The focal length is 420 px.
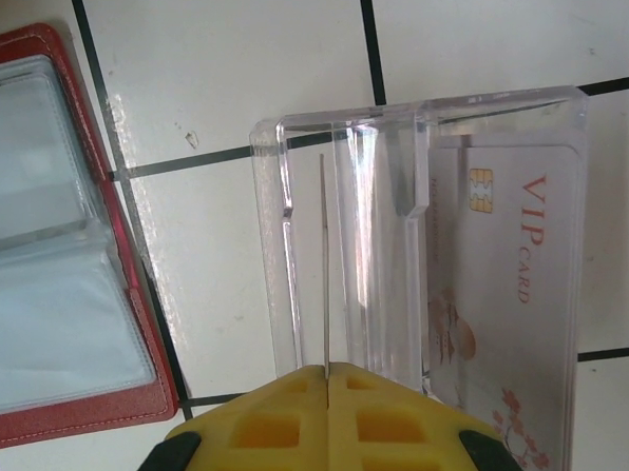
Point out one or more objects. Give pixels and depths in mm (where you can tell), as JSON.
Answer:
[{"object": "thin credit card", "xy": [325, 249], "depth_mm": 157}, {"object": "clear plastic box", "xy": [297, 239]}, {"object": "card holder", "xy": [53, 249], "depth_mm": 162}]

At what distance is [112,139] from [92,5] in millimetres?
47

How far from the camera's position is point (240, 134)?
0.500 ft

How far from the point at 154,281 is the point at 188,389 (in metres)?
0.050

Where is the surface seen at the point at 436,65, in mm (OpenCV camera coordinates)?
(42, -58, 142)

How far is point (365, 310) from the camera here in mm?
158

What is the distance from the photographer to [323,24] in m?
0.142

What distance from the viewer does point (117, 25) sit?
147 mm

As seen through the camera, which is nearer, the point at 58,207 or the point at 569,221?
the point at 569,221

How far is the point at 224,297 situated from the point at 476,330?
0.315ft

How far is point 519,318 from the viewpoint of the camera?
0.329ft

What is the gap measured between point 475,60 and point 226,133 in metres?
0.091

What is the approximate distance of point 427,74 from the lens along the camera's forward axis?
142mm

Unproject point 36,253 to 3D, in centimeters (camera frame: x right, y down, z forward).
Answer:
(-10.9, 0.7, 16.3)

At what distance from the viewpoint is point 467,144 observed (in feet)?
0.368

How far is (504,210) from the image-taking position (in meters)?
0.100

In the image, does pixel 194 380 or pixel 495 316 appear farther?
pixel 194 380
